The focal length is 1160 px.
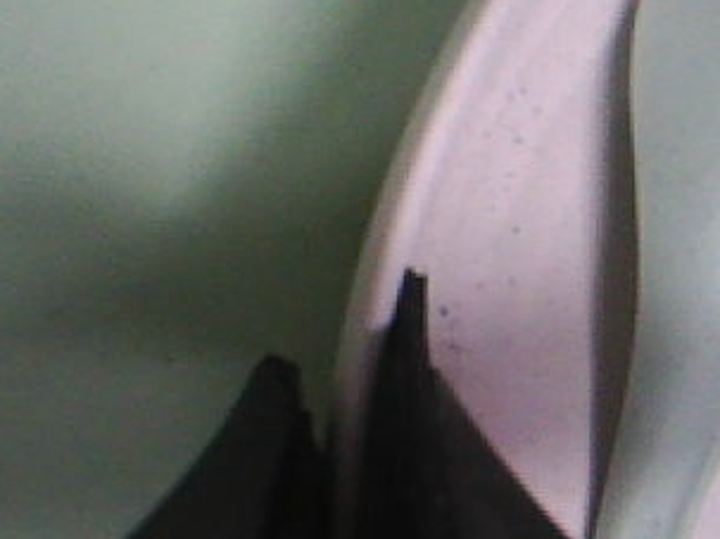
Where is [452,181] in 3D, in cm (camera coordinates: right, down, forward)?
(1.1, -1.1, 14.1)

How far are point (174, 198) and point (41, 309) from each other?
0.02 metres

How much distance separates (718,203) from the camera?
0.16 meters

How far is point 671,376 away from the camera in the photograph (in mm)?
166

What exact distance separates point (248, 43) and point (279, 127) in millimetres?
11

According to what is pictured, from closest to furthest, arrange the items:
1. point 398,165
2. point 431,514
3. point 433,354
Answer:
1. point 431,514
2. point 398,165
3. point 433,354

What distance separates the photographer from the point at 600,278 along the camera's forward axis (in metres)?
0.16

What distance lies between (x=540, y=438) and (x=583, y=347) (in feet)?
0.04

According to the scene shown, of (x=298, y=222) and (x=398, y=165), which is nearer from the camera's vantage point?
(x=398, y=165)

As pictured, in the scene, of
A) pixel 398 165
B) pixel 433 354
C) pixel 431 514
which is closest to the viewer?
pixel 431 514

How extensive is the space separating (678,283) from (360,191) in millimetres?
47

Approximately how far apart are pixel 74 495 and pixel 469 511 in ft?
0.20

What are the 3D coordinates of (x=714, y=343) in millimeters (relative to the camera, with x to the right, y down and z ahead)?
(50, 10, 167)

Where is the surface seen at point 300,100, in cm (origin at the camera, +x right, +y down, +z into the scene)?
(-0.8, -2.1, 14.7)

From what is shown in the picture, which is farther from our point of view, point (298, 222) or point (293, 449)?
point (298, 222)

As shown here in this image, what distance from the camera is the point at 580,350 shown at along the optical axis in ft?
0.53

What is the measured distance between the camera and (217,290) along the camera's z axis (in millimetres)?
143

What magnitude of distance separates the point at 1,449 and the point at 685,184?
9.4 cm

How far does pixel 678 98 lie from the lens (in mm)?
155

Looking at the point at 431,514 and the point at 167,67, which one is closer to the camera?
the point at 431,514

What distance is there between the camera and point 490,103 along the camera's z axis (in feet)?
0.46

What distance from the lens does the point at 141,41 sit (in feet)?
0.45

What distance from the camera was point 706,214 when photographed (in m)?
0.16
